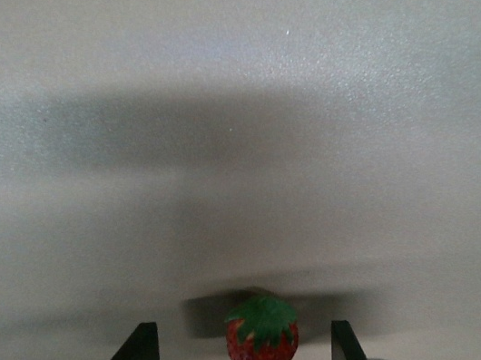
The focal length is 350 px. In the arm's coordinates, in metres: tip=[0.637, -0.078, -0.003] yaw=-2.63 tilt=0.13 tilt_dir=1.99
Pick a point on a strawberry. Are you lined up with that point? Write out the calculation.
Strawberry: at (262, 331)
Going straight down, the gripper lands at: (245, 333)
Gap right in the picture ≈ 0.009 m
Gap up in the picture ≈ 0.012 m
Picture right, in the arm's axes = (cos(yaw), sin(yaw)) = (cos(-2.63), sin(-2.63)) = (-0.872, -0.490)
Picture up, in the arm's axes = (-sin(yaw), cos(yaw)) = (0.490, -0.872)
Move = gap right × picture right + gap up × picture up = 0.009 × (-0.872, -0.490) + 0.012 × (0.490, -0.872) = (-0.002, -0.015) m
New position = tip + move = (0.637, -0.078) + (-0.002, -0.015) = (0.635, -0.093) m
Distance to move = √((-0.002)² + (-0.015)²) = 0.015 m
Lined up (within 0.02 m)? 0.015 < 0.02, so yes
